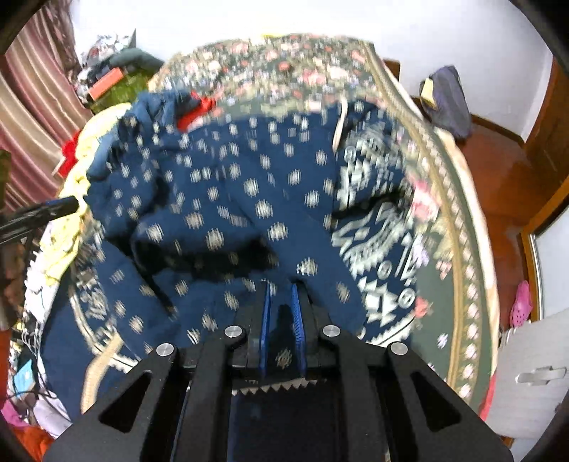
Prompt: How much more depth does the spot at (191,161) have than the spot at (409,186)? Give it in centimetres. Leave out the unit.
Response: 5.9

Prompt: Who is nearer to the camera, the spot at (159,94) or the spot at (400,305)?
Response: spot at (400,305)

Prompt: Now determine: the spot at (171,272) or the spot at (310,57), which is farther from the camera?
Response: spot at (310,57)

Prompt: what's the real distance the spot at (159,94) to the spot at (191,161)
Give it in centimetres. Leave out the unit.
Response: 23.4

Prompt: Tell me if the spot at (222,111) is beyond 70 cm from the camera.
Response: No.

